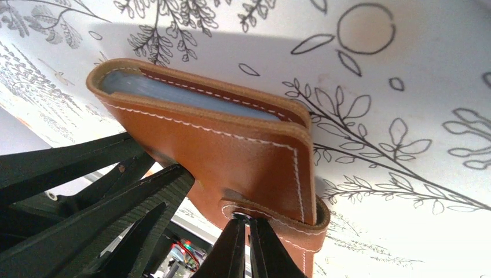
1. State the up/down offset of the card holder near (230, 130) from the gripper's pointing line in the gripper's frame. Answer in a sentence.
Jog 5.0 cm up.
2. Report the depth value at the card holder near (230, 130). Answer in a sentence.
I'd say 5.6 cm.
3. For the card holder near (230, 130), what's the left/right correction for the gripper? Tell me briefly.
Estimate: 0.5 cm left.
